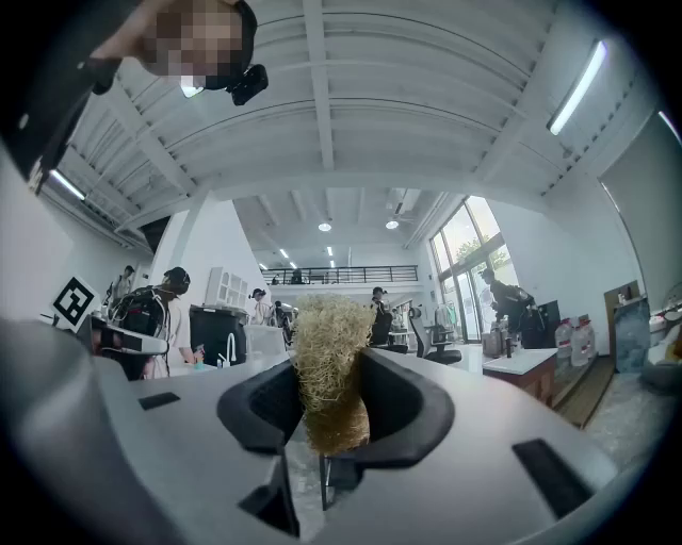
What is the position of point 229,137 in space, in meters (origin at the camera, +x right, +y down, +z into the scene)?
(-1.075, -1.313, 1.142)

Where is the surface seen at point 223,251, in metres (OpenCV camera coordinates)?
(-2.368, -0.373, 2.903)

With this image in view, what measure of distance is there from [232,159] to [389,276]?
6300 mm

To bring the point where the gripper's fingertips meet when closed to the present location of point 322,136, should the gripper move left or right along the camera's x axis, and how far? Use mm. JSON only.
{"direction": "left", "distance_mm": 129}

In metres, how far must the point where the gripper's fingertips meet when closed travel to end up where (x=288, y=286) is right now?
6.753

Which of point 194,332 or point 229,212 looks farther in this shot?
point 229,212

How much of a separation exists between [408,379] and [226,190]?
221.2 centimetres

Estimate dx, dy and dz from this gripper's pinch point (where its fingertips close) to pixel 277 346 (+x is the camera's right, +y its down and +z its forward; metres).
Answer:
(-0.564, 0.675, 1.279)

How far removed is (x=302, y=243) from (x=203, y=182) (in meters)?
4.738

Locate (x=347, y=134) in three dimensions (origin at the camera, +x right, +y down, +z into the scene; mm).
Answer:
(96, -1297, 1272)

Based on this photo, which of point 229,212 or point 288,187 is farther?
point 229,212

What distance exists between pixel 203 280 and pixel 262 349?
1.953 meters

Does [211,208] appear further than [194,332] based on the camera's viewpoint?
Yes

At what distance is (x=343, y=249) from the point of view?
684.2 cm

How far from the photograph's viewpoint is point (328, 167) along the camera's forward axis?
148.3cm

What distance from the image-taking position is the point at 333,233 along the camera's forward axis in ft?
21.173

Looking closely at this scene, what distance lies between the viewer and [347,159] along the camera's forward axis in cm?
151.7

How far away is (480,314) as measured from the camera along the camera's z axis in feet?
11.507

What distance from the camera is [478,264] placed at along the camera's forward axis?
11.904 ft

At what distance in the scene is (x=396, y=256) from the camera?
6.799 m

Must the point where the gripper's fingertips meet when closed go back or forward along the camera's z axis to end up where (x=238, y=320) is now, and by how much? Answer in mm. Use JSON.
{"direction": "forward", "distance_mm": 1365}

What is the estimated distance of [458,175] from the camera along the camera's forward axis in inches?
58.70

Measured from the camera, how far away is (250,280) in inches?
156.81

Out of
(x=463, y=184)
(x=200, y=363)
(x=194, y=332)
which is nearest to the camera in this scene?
(x=200, y=363)

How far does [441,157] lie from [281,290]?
648.4 centimetres

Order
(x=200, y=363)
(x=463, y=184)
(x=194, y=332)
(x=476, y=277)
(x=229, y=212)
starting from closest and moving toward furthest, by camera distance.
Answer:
(x=200, y=363), (x=194, y=332), (x=463, y=184), (x=229, y=212), (x=476, y=277)

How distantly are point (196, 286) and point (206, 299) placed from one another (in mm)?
350
